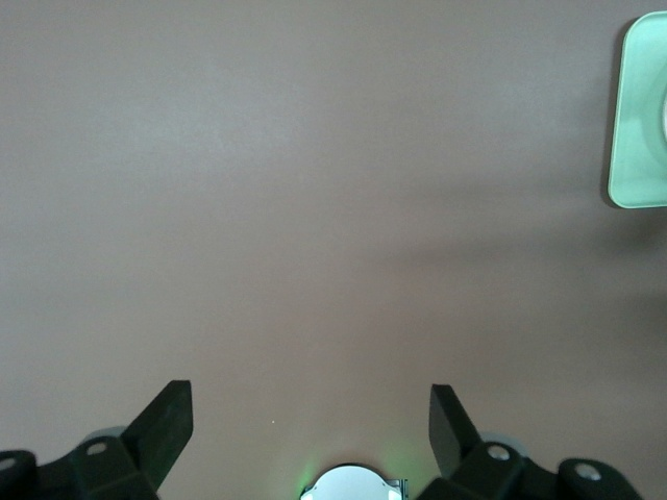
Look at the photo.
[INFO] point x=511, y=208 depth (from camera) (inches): 24.5
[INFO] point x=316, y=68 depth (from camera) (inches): 22.8
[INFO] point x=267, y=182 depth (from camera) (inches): 24.4
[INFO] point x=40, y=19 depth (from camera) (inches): 22.4
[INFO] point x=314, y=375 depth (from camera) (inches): 27.4
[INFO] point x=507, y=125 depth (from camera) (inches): 23.3
